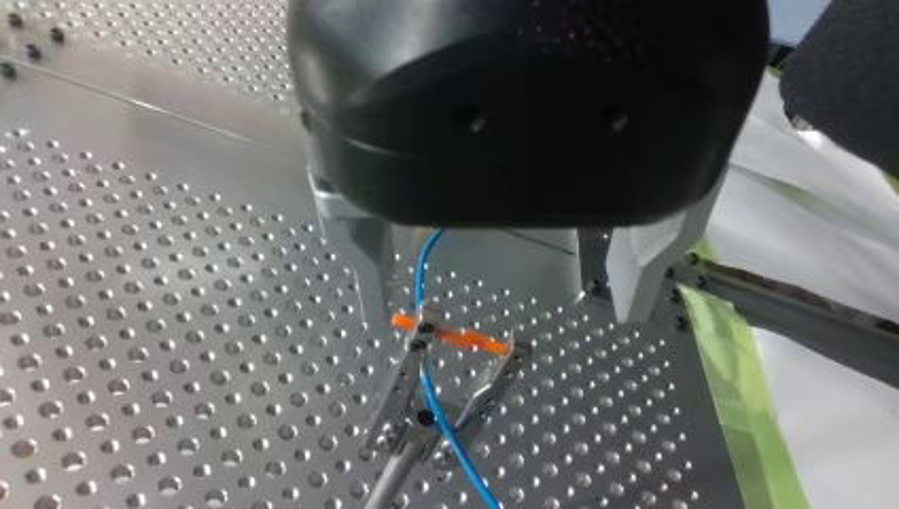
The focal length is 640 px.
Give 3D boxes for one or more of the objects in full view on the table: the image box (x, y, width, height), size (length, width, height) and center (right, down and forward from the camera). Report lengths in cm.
1. metal clamp: [365, 301, 78, 153]; [1.6, 0.7, 16.6]; [-2.8, 7.7, 21.8] cm

